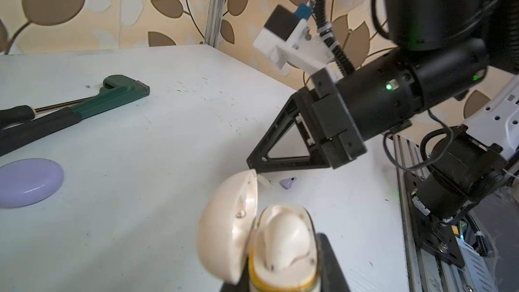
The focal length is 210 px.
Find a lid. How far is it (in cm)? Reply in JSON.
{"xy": [229, 211], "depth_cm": 7.5}
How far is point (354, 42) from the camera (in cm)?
64.9
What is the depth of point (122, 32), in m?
0.541
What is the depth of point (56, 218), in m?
0.200
